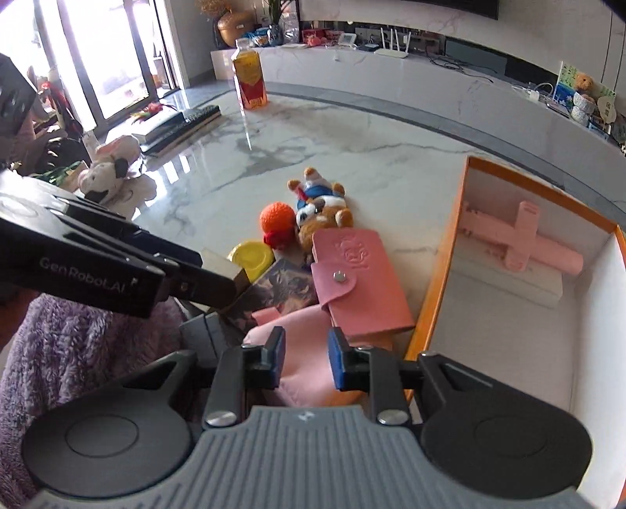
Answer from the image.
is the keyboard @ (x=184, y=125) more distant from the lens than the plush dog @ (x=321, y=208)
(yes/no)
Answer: yes
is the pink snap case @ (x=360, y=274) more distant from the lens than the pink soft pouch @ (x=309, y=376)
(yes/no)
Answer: yes
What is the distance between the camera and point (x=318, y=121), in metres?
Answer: 0.558 metres
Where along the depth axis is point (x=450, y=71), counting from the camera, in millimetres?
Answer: 1211 millimetres
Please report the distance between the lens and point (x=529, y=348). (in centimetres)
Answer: 23.5 centimetres
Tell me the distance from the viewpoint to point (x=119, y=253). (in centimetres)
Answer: 9.7 centimetres
